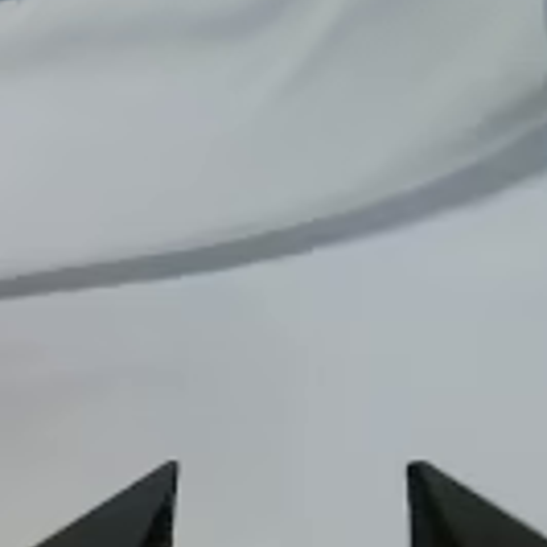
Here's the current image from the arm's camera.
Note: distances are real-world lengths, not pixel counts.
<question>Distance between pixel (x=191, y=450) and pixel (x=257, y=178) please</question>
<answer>4.7 inches</answer>
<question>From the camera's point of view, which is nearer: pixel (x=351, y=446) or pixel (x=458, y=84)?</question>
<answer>Pixel (x=458, y=84)</answer>
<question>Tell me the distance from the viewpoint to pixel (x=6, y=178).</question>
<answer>16.1 inches</answer>
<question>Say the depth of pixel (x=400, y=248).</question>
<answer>11.7 inches</answer>
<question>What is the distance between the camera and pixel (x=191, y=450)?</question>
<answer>14.9 inches</answer>
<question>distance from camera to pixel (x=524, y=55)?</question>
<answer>10.2 inches</answer>
